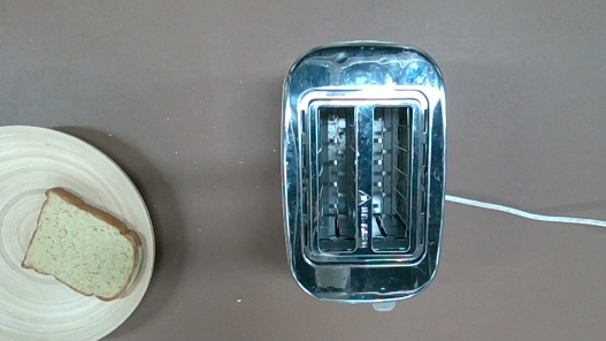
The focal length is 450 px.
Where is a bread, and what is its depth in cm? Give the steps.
Pixel: (82, 247)
Opposite edges: (36, 224), (138, 270)
Span in pixels = √((138 - 36)² + (270 - 224)²) = 112 px
True span ≈ 14.0 cm
Distance from the camera = focal length × true span / span in pixels = 450 × 14.0 / 112 = 56.2 cm
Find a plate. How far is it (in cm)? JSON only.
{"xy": [23, 310], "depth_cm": 62.4}
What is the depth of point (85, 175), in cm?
57.5
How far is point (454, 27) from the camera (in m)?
0.56
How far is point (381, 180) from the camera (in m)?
0.45
